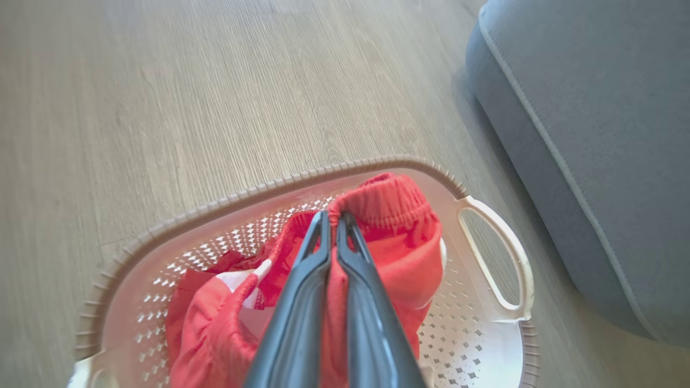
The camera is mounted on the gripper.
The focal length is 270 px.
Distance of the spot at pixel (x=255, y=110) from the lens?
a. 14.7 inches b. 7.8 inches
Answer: a
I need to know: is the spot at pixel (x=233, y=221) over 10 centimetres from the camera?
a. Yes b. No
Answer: a
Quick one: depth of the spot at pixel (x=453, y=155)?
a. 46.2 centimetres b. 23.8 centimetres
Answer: a
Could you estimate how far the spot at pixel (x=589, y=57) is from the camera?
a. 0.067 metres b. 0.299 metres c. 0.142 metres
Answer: b
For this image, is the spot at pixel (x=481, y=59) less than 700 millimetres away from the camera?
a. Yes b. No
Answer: a
